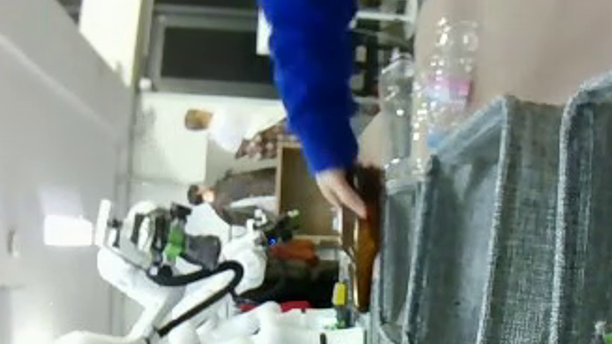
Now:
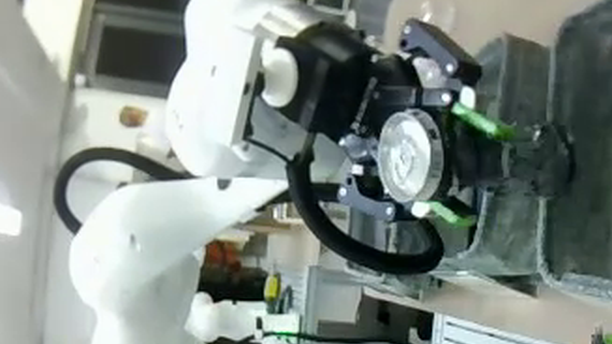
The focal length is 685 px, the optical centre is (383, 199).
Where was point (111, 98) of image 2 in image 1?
[176, 100]
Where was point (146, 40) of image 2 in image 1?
[209, 38]
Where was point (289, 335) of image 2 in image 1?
out of view
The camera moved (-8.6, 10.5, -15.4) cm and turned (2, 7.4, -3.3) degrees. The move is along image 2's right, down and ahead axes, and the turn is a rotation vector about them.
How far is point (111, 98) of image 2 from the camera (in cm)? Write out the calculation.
Same point in image 1: (176, 100)
Lens distortion: too large to triangulate
Depth by eye ≈ 578.6 cm
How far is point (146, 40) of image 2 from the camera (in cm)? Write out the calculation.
Same point in image 1: (209, 38)
Lens distortion: too large to triangulate
Depth by eye ≈ 592.9 cm
